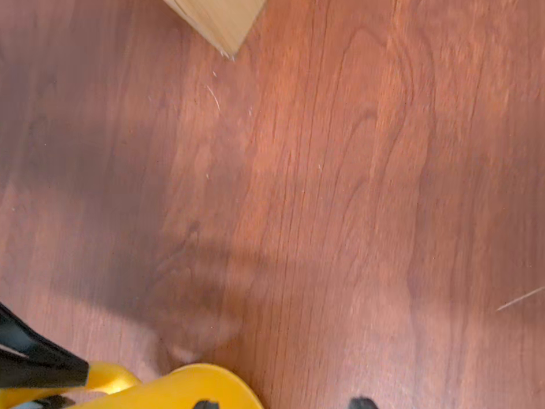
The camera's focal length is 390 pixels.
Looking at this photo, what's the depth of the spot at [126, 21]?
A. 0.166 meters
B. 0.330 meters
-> B
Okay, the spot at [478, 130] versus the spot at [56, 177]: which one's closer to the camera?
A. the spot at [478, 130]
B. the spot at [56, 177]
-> A
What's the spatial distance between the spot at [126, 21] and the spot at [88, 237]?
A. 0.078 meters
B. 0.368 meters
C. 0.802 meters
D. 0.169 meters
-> D
